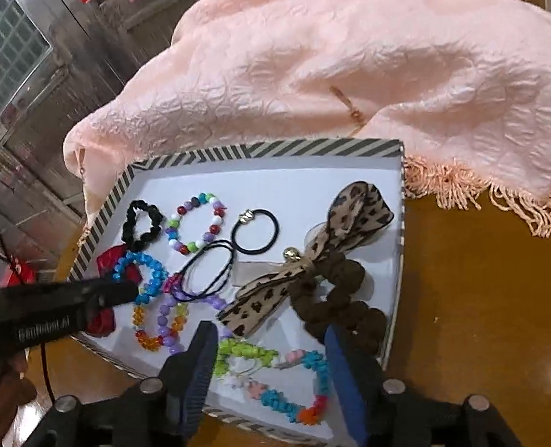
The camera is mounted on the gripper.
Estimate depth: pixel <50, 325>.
Depth: 112mm.
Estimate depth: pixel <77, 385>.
Depth: 231mm.
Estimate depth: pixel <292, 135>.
Depth: 294mm.
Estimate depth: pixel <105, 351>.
Depth: 237mm.
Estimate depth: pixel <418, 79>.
Depth: 207mm.
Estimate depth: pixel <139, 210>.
Depth: 344mm.
